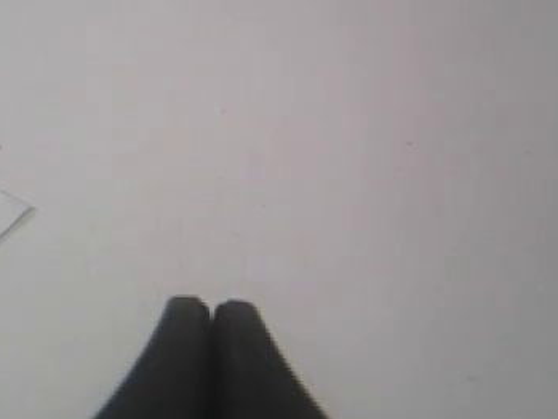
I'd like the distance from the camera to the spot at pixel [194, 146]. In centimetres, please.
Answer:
About 41.3 cm from the camera.
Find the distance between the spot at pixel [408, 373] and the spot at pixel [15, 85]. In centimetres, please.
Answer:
27.7 cm
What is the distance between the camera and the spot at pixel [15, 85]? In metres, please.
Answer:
About 0.447 m.
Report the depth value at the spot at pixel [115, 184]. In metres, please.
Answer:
The camera is 0.386 m from the spot at pixel [115, 184].
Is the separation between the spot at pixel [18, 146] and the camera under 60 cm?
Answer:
yes
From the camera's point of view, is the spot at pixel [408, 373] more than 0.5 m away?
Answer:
no
